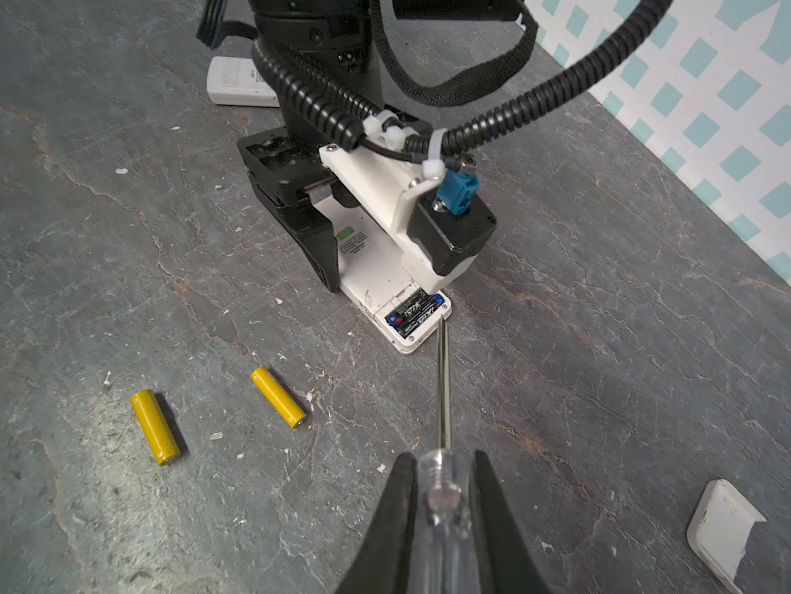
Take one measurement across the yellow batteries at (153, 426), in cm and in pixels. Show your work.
True span ≈ 4.3 cm
Endpoints: (138, 392), (169, 460)
Apparent span = √((169 − 138)² + (460 − 392)²) = 75 px
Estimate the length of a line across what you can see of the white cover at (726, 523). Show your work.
True span ≈ 5.8 cm
Endpoints: (711, 571), (737, 490)
Apparent span = √((737 − 711)² + (571 − 490)²) = 85 px
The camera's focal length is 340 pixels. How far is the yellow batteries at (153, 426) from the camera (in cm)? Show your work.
Distance = focal length × true span / apparent span = 340 × 4.3 / 75 = 19.5 cm
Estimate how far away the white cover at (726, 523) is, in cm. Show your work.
Distance = focal length × true span / apparent span = 340 × 5.8 / 85 = 23.2 cm
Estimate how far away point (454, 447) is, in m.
0.227
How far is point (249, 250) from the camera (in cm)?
26.4
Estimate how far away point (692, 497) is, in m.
0.246
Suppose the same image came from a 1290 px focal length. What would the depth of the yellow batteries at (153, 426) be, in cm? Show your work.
Distance = focal length × true span / apparent span = 1290 × 4.3 / 75 = 74.0 cm
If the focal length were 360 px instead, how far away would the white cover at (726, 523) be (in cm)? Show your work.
Distance = focal length × true span / apparent span = 360 × 5.8 / 85 = 24.6 cm
